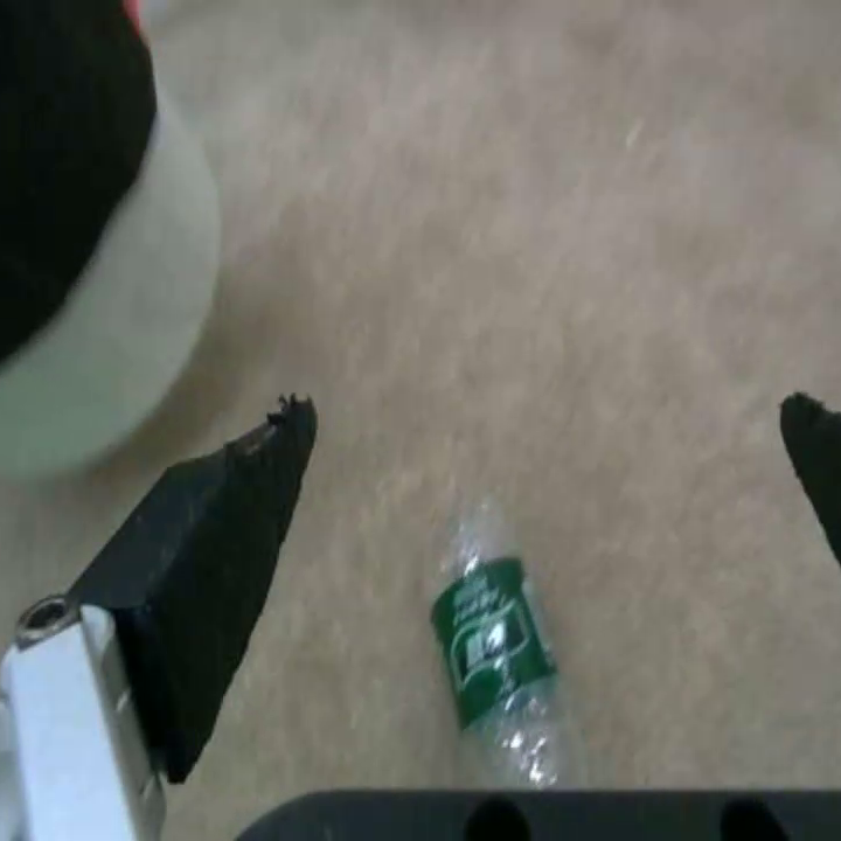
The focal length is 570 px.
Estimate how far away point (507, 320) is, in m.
0.47
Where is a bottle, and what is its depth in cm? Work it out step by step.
Pixel: (494, 647)
Endpoints: (445, 664), (547, 639)
Size in pixels = √((547 - 445)² + (664 - 639)²) = 105 px
True size ≈ 5.5 cm
Distance = focal length · true size / size in pixels = 570 · 5.5 / 105 = 29.9 cm
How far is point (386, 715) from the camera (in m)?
0.33
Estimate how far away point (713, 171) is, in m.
0.57
